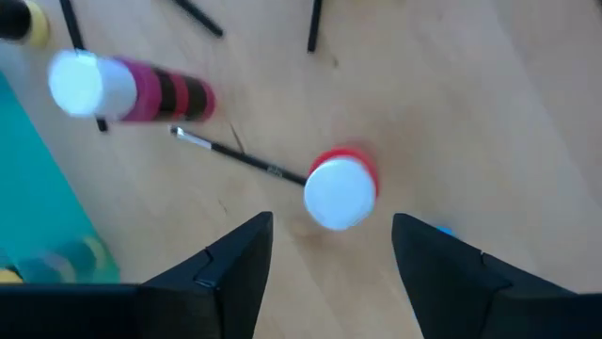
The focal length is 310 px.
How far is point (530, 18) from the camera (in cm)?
18.0
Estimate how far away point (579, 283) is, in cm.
19.7
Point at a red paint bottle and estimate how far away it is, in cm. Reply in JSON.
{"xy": [340, 189], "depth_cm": 11.5}
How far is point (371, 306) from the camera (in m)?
0.225
